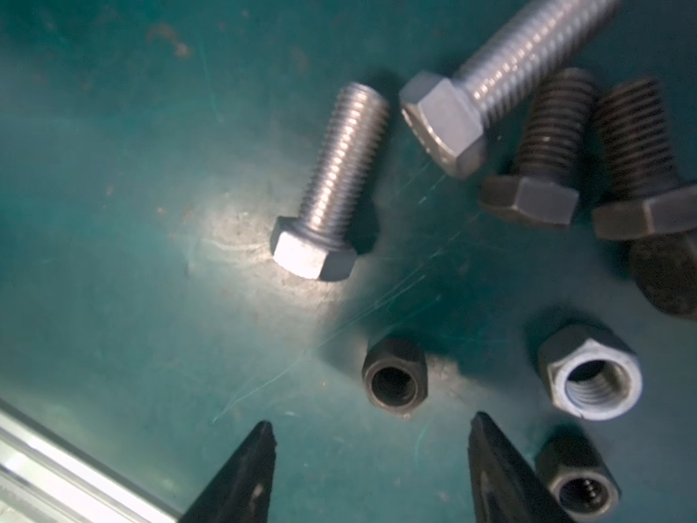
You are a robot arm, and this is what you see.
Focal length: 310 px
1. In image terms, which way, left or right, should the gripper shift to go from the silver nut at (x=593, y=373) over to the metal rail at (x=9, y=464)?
Left
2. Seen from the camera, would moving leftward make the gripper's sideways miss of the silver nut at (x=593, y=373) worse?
Yes
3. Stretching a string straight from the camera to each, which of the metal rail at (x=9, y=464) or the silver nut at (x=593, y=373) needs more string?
The metal rail
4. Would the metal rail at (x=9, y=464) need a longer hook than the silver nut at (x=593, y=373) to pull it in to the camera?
Yes
